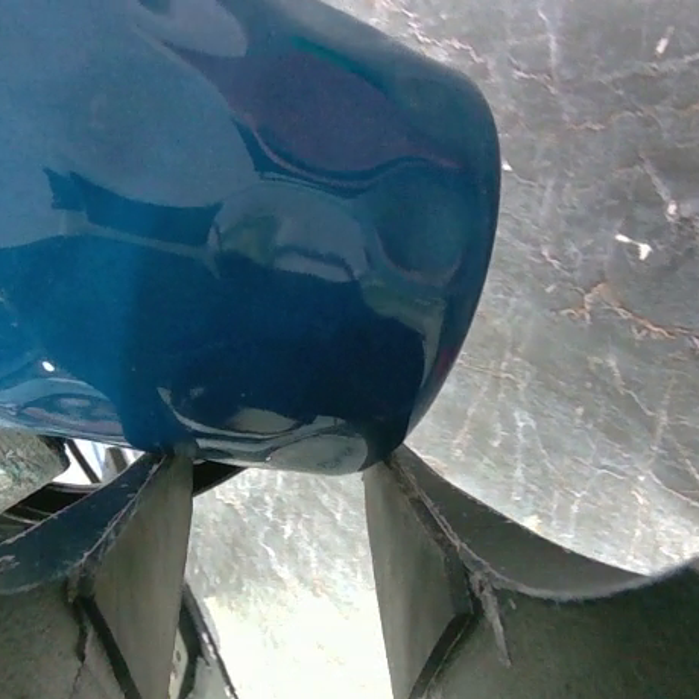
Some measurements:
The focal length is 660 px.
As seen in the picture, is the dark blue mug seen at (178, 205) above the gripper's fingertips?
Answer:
Yes.
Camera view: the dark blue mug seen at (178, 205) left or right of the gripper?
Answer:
Measured against the claw, the dark blue mug seen at (178, 205) lies left.
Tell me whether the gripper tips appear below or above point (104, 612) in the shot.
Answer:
In the shot, the gripper tips are above point (104, 612).
